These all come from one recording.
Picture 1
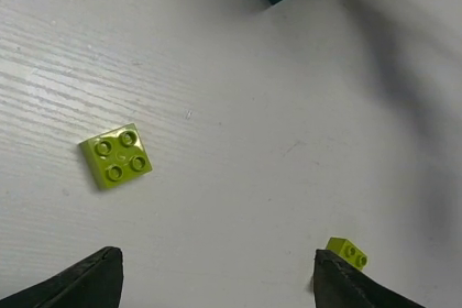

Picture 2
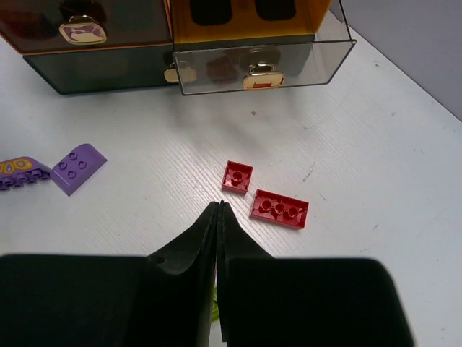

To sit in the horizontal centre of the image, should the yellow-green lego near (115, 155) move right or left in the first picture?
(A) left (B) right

B

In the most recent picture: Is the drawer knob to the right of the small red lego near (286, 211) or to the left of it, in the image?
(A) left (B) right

A

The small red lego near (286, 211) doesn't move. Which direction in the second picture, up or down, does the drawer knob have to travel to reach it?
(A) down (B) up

A

